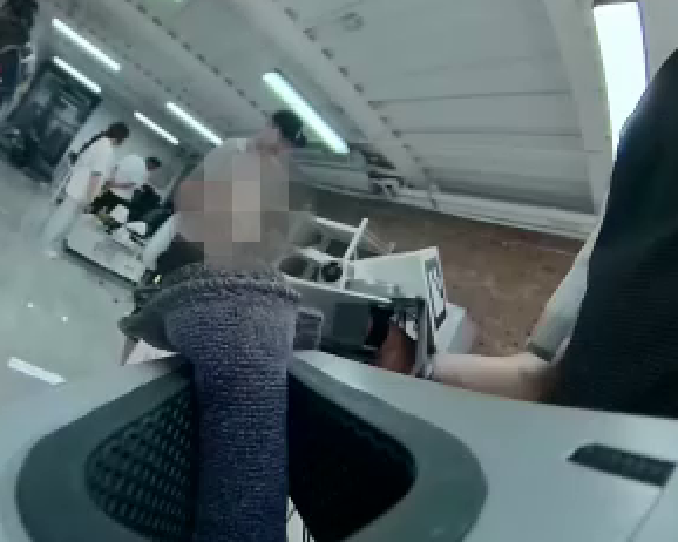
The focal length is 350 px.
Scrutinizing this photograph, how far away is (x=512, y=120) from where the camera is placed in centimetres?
282.9

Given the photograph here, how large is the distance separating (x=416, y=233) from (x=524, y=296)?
1434mm

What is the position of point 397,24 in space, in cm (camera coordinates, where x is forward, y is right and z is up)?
(225.7, 53.5, 173.7)

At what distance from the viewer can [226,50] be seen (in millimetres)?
3440

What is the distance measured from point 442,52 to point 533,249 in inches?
81.99

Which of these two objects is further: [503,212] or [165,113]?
[165,113]

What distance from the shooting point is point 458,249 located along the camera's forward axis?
3993 mm

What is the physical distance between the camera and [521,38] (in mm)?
1974

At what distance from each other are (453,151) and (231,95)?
3.069 m

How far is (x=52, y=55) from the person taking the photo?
11.154ft

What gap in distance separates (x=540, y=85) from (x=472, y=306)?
6.851ft

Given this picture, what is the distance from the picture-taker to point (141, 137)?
4681 mm

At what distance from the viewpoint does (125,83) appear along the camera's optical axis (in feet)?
13.796

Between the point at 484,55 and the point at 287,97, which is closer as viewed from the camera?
the point at 484,55

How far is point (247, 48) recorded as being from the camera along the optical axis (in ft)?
10.644

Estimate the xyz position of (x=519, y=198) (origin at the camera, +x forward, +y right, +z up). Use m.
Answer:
(4.057, 2.087, 0.734)

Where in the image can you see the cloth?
[235, 479]
